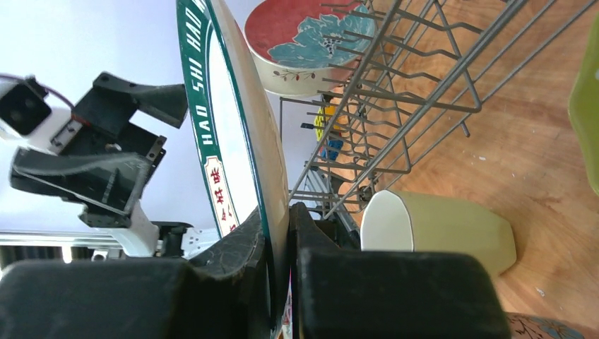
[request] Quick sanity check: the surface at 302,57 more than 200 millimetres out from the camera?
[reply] yes
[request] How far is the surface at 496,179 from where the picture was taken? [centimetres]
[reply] roughly 28 centimetres
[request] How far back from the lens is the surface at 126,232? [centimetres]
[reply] roughly 50 centimetres
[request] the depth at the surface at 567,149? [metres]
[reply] roughly 0.23 metres
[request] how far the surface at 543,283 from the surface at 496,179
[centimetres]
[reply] roughly 9 centimetres
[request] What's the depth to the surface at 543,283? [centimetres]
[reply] roughly 23 centimetres
